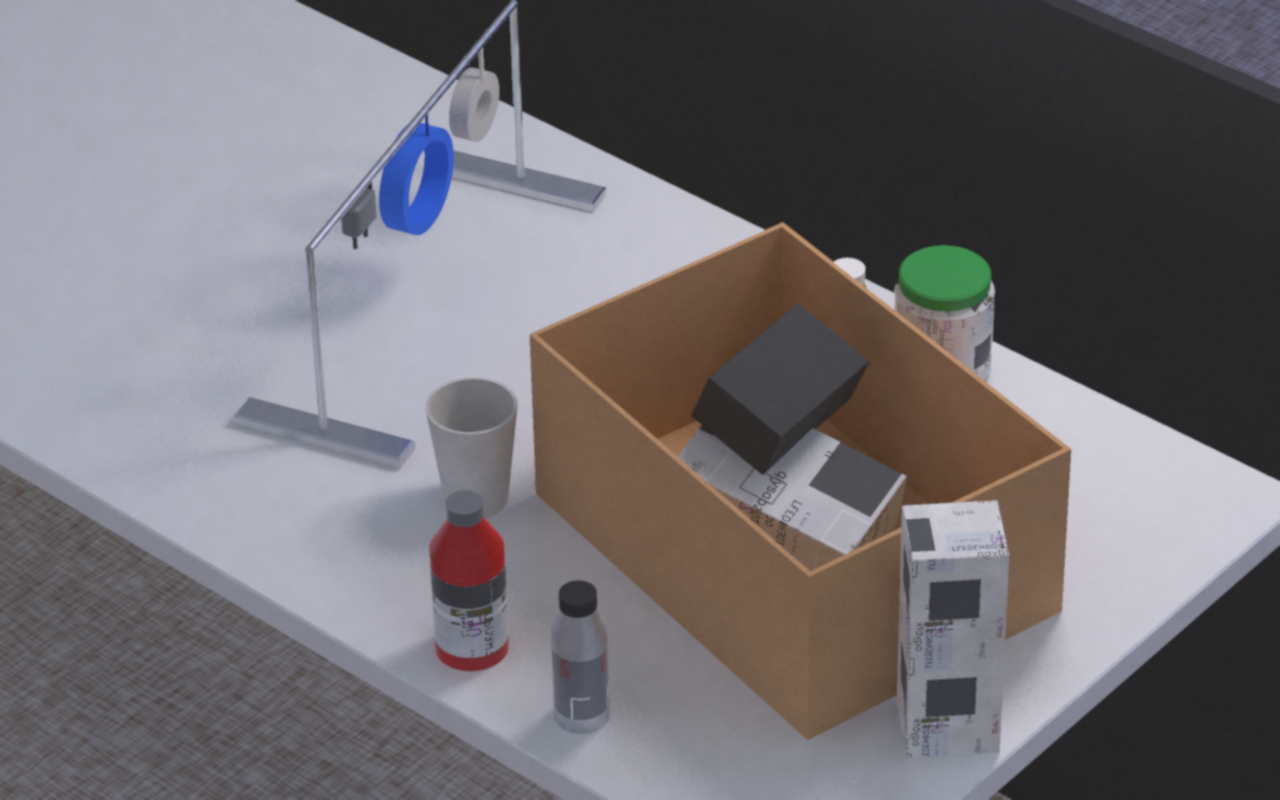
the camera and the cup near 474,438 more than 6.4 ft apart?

Yes.

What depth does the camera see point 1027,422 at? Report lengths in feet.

11.4 ft.

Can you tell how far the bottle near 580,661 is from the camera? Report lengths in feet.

11.1 ft.

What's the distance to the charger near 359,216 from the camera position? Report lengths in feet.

12.1 ft.

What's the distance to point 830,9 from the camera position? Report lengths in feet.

13.6 ft.

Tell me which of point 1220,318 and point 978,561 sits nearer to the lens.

Point 978,561.

